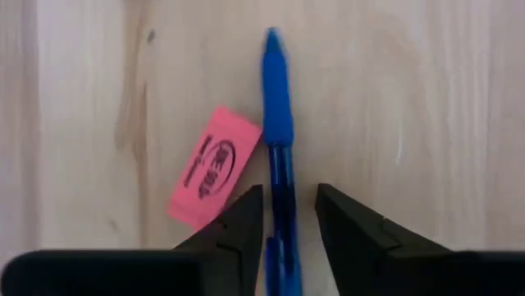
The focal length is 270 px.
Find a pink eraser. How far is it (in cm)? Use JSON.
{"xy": [214, 167], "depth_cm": 9.0}
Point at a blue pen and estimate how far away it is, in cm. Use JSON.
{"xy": [278, 108], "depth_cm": 8.8}
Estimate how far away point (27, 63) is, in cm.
9.8
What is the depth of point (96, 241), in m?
0.10
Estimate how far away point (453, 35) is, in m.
0.09
